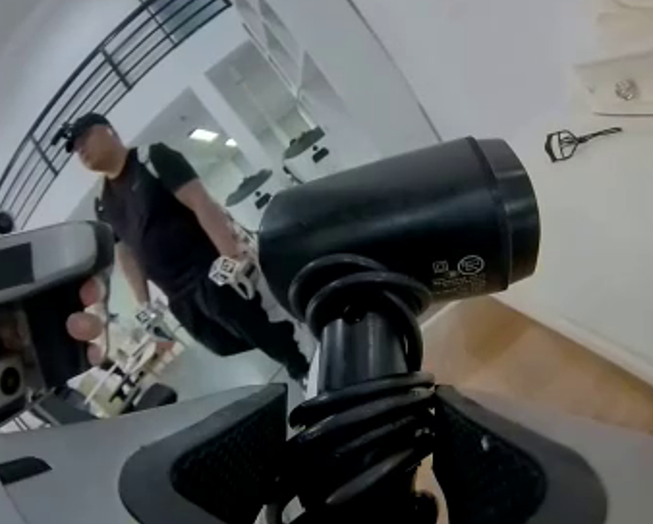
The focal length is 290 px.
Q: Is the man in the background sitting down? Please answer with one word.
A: No
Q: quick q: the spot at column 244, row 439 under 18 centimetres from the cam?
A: Yep
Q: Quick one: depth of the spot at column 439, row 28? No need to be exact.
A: About 61 centimetres.
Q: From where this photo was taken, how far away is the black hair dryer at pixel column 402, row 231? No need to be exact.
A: That's 11 centimetres.
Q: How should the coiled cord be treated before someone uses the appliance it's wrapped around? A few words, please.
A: Unwind it gently, without yanking
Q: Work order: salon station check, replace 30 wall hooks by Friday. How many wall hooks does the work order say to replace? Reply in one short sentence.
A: The work order says to replace 30 wall hooks.
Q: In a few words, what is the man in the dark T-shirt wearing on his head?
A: A black cap
